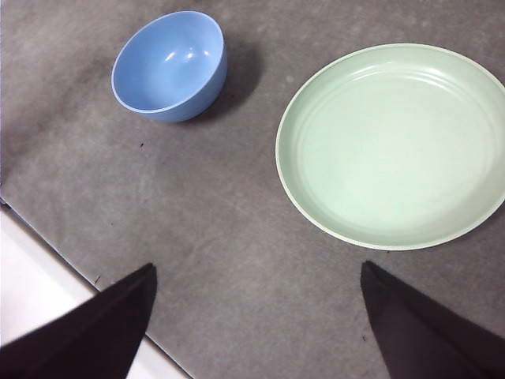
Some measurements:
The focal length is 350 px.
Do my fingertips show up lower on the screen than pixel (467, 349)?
no
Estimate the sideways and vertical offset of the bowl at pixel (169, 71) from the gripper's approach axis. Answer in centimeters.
left by 11.1, up by 4.7
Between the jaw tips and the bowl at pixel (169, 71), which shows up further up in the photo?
the bowl at pixel (169, 71)
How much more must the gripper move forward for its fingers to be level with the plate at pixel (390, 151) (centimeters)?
21.1
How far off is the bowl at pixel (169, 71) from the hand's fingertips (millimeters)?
378
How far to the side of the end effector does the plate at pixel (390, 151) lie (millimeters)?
right by 120
